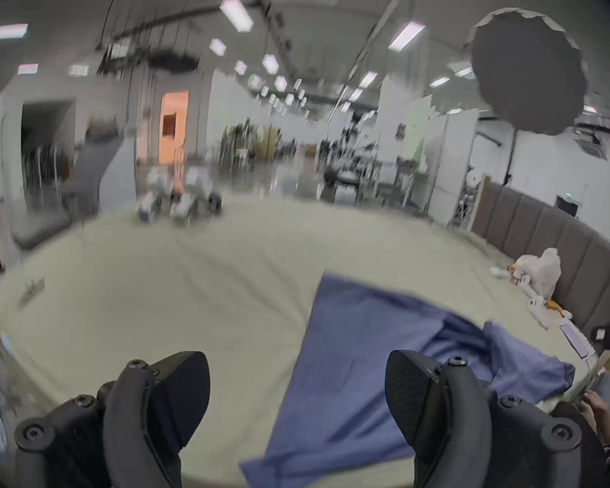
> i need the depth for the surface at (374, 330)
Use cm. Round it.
about 40 centimetres
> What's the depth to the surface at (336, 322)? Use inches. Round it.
about 16 inches
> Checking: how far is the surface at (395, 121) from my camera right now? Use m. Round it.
about 5.23 metres
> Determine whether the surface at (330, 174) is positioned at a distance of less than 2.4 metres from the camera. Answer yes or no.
no
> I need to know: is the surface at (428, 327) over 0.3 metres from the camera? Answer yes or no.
yes
